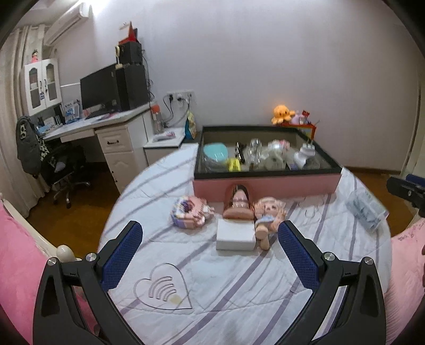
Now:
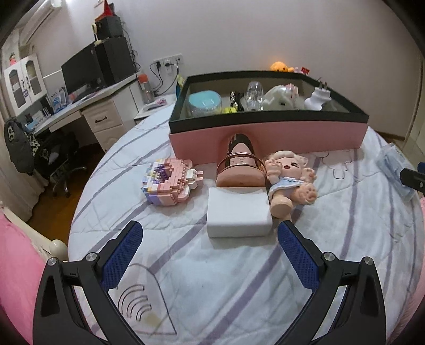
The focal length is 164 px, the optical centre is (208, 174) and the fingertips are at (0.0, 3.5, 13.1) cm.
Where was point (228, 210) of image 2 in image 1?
[230, 232]
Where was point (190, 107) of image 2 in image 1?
[203, 155]
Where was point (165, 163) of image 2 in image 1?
[188, 200]
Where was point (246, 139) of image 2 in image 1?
[244, 189]
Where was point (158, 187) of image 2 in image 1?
[184, 216]
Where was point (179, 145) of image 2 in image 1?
[198, 188]
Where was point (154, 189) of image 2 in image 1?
[182, 216]
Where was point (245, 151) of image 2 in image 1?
[243, 197]
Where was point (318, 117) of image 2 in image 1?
[298, 173]
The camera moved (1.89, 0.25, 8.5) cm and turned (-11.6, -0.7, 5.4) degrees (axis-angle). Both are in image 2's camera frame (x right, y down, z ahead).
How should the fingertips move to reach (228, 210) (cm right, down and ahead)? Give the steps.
Match in image 1: (230, 232)
Lens distortion: too large to triangulate
Depth ≈ 11.5 cm
Right of the camera = (x - centre x) · depth / focal length = (228 - 208) · 11.5 / 164 = 1.4 cm
Down from the camera = (y - centre y) · depth / focal length = (210 - 174) · 11.5 / 164 = 2.5 cm
From the fingertips = (right, down, depth) - fingertips = (1.4, 2.5, 11.5) - (0.0, 3.5, 13.1) = (1.4, -1.0, -1.6) cm
Between the fingers? maybe
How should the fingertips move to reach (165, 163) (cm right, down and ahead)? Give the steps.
Match in image 1: (188, 200)
Lens distortion: small
Without the rotation = (188, 200) rotated by (11.6, 0.7, -5.4) degrees = (191, 168)
Disparity in x = 191 - 165 = 26 px
Pixels from centre = 191 - 208 = -17 px
Depth = (focal length · move right - pixels from centre · move ahead) / disparity = (164 · 1.89 - (-17) · 8.5) / 26 = (309.96 - (-144.5)) / 26 = 454.46 / 26 = 17.5 cm
Right of the camera ≈ -4.8 cm
Down from the camera ≈ -1.2 cm
From the fingertips = (right, down, depth) - fingertips = (-4.8, -1.2, 17.5) - (0.0, 3.5, 13.1) = (-4.8, -4.7, 4.4) cm
Between the fingers? no
